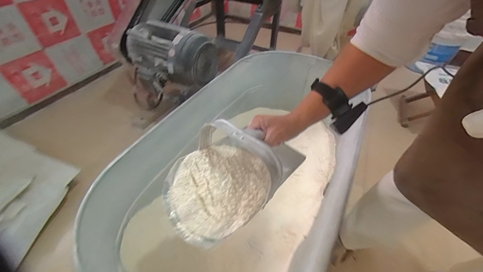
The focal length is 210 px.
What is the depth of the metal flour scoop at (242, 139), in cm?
36.9
